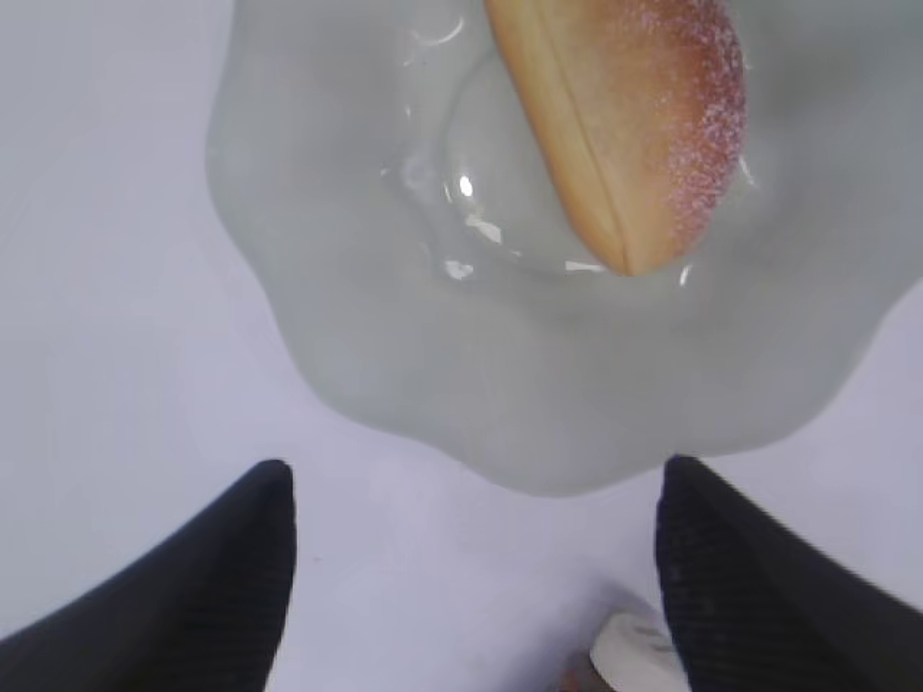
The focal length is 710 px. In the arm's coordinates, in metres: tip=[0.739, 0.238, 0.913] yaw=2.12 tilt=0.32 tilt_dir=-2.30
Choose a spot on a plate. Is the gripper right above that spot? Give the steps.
Plate: pixel (382, 193)
Going straight down, the gripper lands at: (501, 404)
Error right in the image ~ -0.044 m
Error up in the image ~ 0.068 m
Image right, in the arm's axes = (cos(yaw), sin(yaw)) = (cos(2.12), sin(2.12)) = (-0.522, 0.853)
Image up, in the arm's axes = (-sin(yaw), cos(yaw)) = (-0.853, -0.522)
Move = error right * image right + error up * image up = -0.044 * (-0.522, 0.853) + 0.068 * (-0.853, -0.522) = (-0.035, -0.073) m
Target = tip + move = (0.739, 0.238) + (-0.035, -0.073) = (0.704, 0.165) m
Distance to move = sqrt((-0.035)**2 + (-0.073)**2) = 0.081 m
Lined up (within 0.02 m)? 0.081 >= 0.02, so no
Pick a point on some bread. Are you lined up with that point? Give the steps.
Bread: pixel (629, 85)
Going straight down, the gripper lands at: (501, 404)
Error right in the image ~ 0.033 m
Error up in the image ~ 0.090 m
Image right, in the arm's axes = (cos(yaw), sin(yaw)) = (cos(2.12), sin(2.12)) = (-0.522, 0.853)
Image up, in the arm's axes = (-sin(yaw), cos(yaw)) = (-0.853, -0.522)
Move = error right * image right + error up * image up = 0.033 * (-0.522, 0.853) + 0.090 * (-0.853, -0.522) = (-0.094, -0.019) m
Target = tip + move = (0.739, 0.238) + (-0.094, -0.019) = (0.645, 0.219) m
Distance to move = sqrt((-0.094)**2 + (-0.019)**2) = 0.096 m
Lined up (within 0.02 m)? 0.096 >= 0.02, so no
